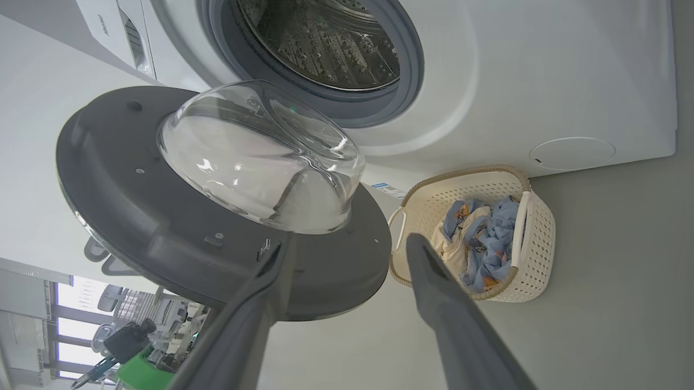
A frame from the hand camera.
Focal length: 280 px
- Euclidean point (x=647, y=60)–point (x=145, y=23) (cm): 63.3
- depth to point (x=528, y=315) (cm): 44.5
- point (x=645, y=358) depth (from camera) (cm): 31.5
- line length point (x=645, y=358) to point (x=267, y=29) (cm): 74.6
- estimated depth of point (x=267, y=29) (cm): 51.5
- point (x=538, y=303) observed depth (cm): 43.9
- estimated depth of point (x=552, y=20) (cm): 23.0
